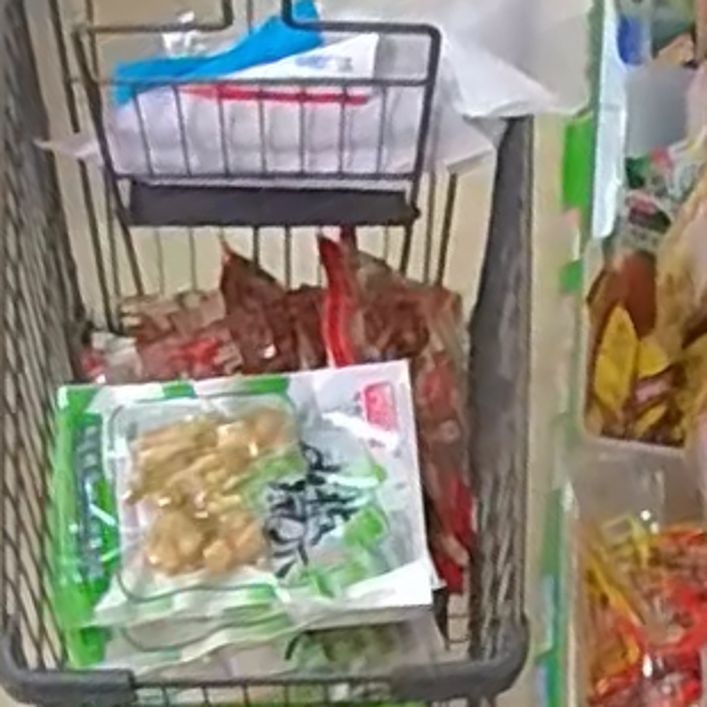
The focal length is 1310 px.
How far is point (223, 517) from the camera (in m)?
0.890
